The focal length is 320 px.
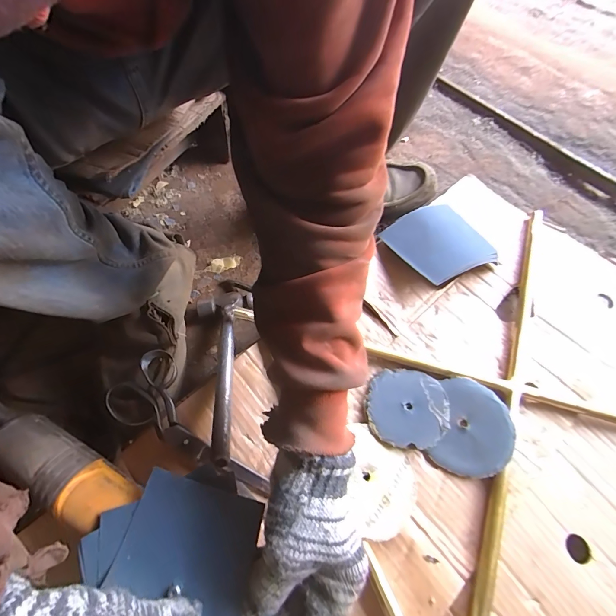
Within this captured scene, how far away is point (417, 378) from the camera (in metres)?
0.420

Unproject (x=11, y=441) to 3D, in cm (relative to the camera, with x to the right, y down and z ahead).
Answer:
(-29.6, 13.1, 31.5)

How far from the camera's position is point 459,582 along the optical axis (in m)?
0.340

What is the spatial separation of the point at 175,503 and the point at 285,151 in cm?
31.3

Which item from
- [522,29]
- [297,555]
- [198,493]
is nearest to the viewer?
[297,555]

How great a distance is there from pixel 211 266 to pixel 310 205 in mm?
346

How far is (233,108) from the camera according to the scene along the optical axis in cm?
24.9

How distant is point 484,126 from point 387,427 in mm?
666

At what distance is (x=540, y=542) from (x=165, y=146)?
2.219 feet

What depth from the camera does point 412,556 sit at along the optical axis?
13.78 inches

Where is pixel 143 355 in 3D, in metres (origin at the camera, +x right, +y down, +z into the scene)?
(-0.206, 0.059, 0.399)

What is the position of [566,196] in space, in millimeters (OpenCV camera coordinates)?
(474, -208, 614)

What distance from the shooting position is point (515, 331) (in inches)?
18.06

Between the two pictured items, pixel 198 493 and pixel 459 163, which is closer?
pixel 198 493

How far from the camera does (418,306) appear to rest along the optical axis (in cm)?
47.1

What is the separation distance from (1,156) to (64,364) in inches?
13.68

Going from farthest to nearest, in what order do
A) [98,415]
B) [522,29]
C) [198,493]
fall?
1. [522,29]
2. [98,415]
3. [198,493]

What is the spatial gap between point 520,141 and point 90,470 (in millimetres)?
900

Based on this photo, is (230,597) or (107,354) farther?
(107,354)

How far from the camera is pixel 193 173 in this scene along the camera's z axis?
0.628 meters

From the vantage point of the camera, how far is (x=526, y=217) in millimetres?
535

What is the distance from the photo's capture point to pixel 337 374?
9.82 inches
